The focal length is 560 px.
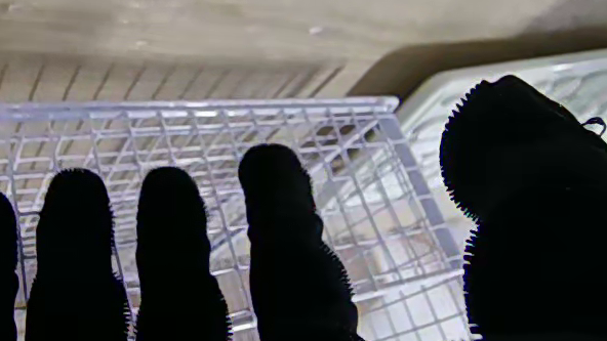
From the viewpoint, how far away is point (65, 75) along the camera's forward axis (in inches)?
7.62

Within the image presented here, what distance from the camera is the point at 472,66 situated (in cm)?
31.7

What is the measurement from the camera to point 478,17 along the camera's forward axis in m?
0.270

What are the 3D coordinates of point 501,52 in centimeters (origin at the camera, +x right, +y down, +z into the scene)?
(10.6, -6.5, 31.5)

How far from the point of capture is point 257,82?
252 mm

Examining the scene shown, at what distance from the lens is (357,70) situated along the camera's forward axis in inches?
10.84

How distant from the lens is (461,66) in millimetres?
312

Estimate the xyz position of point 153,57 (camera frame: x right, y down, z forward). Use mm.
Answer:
(-57, -43, 206)

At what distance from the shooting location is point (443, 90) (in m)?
0.284

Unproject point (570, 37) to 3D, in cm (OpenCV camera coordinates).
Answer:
(14.7, -7.5, 32.7)

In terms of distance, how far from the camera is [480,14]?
26.8 cm

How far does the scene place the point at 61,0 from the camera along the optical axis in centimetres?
15.6
